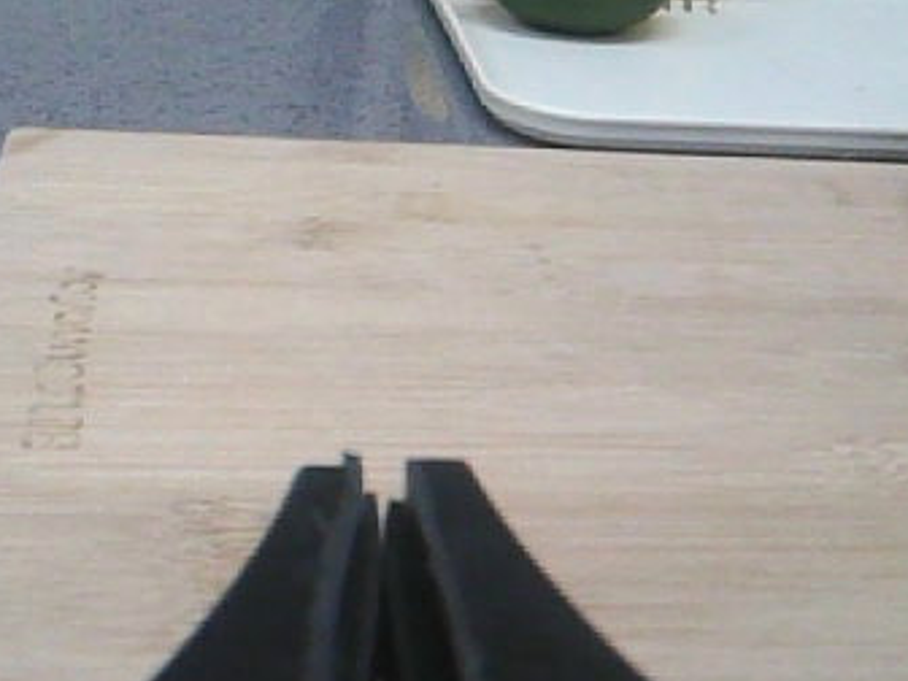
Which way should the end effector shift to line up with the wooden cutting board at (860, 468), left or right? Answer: Right
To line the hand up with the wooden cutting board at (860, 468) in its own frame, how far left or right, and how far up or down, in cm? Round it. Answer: Right: 9 cm / down: 5 cm
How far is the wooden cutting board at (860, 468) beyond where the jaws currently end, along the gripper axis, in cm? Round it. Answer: Approx. 12 cm
